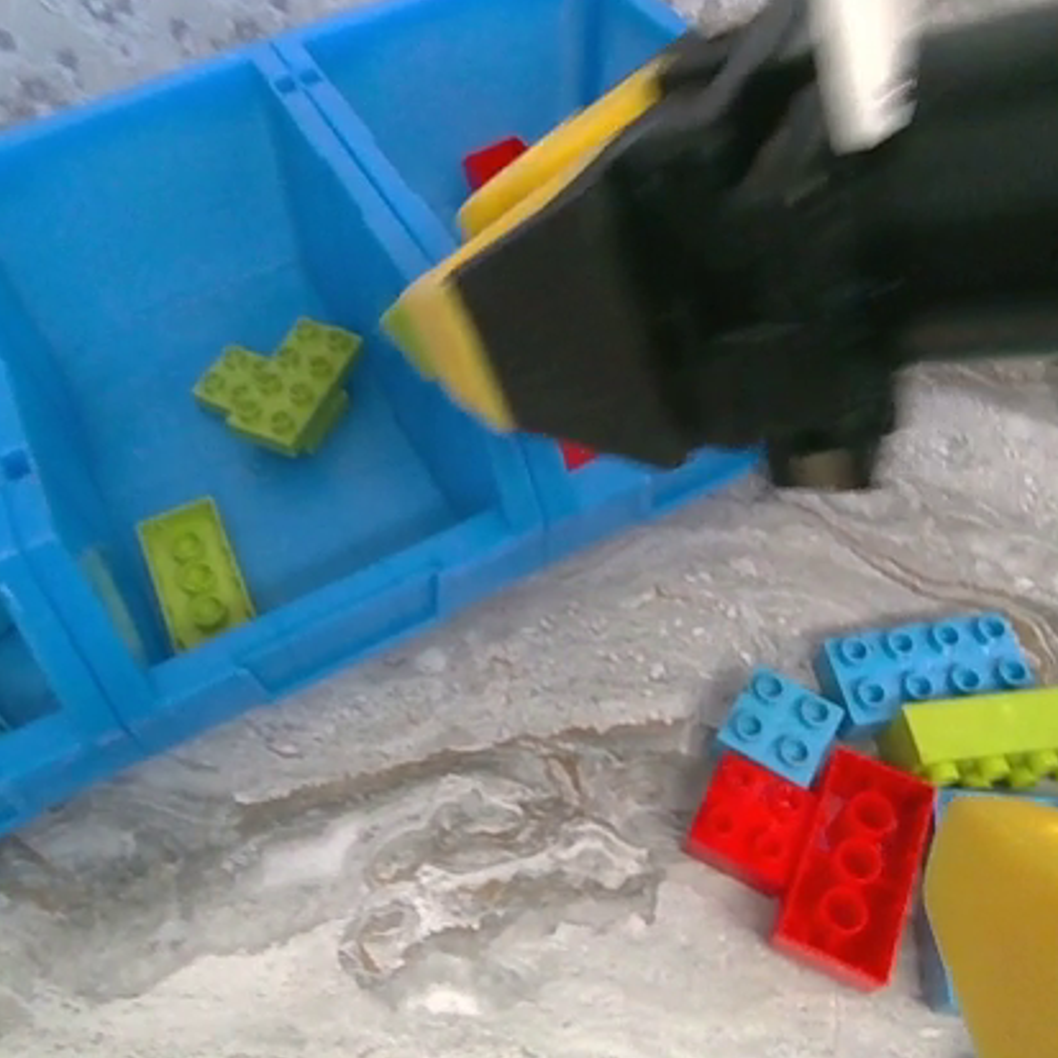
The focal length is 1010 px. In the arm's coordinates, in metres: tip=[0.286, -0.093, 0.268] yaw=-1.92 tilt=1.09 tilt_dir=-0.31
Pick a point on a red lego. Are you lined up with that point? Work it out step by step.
Red lego: at (844, 910)
Spot straight below the gripper: below the image
Error right in the image ~ 0.100 m
Error up in the image ~ 0.048 m
Image right, in the arm's axes = (cos(yaw), sin(yaw)) = (cos(-1.92), sin(-1.92)) = (-0.342, -0.940)
Image up, in the arm's axes = (-sin(yaw), cos(yaw)) = (0.940, -0.342)
Move = error right * image right + error up * image up = 0.100 * (-0.342, -0.940) + 0.048 * (0.940, -0.342) = (0.011, -0.110) m
New position = tip + move = (0.286, -0.093) + (0.011, -0.110) = (0.297, -0.203) m
Length of the move = sqrt(0.011**2 + (-0.110)**2) = 0.111 m
Lined up (within 0.02 m)? 0.111 >= 0.02, so no
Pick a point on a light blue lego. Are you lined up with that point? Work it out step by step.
Light blue lego: at (782, 723)
Spot straight below the gripper: below the image
Error right in the image ~ 0.094 m
Error up in the image ~ 0.108 m
Image right, in the arm's axes = (cos(yaw), sin(yaw)) = (cos(-1.92), sin(-1.92)) = (-0.342, -0.940)
Image up, in the arm's axes = (-sin(yaw), cos(yaw)) = (0.940, -0.342)
Move = error right * image right + error up * image up = 0.094 * (-0.342, -0.940) + 0.108 * (0.940, -0.342) = (0.069, -0.125) m
New position = tip + move = (0.286, -0.093) + (0.069, -0.125) = (0.355, -0.218) m
Length of the move = sqrt(0.069**2 + (-0.125)**2) = 0.143 m
Lined up (within 0.02 m)? 0.143 >= 0.02, so no
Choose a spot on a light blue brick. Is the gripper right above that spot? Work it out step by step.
Light blue brick: at (969, 654)
Spot straight below the gripper: below the image
Error right in the image ~ 0.162 m
Error up in the image ~ 0.129 m
Image right, in the arm's axes = (cos(yaw), sin(yaw)) = (cos(-1.92), sin(-1.92)) = (-0.342, -0.940)
Image up, in the arm's axes = (-sin(yaw), cos(yaw)) = (0.940, -0.342)
Move = error right * image right + error up * image up = 0.162 * (-0.342, -0.940) + 0.129 * (0.940, -0.342) = (0.066, -0.196) m
New position = tip + move = (0.286, -0.093) + (0.066, -0.196) = (0.352, -0.289) m
Length of the move = sqrt(0.066**2 + (-0.196)**2) = 0.207 m
Lined up (within 0.02 m)? 0.207 >= 0.02, so no
